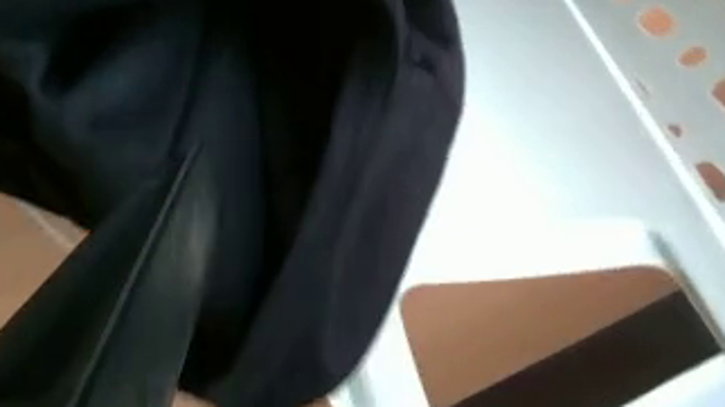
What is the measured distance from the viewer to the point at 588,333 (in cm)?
68.9

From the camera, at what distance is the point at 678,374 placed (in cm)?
63.6

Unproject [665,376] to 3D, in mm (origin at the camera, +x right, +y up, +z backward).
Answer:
(276, -158, -640)

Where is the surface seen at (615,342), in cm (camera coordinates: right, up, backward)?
(24.4, -13.4, -68.0)

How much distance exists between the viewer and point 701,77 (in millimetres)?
297

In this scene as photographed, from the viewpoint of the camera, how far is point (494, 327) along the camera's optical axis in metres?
0.65

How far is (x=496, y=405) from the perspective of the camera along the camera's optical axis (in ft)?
2.29

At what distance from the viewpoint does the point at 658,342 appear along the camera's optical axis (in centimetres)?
66.0

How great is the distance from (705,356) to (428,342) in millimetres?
253

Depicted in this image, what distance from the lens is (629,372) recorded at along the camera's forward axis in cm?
65.8

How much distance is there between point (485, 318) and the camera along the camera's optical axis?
0.64 m

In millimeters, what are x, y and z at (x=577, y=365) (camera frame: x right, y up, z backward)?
(208, -156, -686)

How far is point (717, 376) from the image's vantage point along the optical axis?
622 millimetres
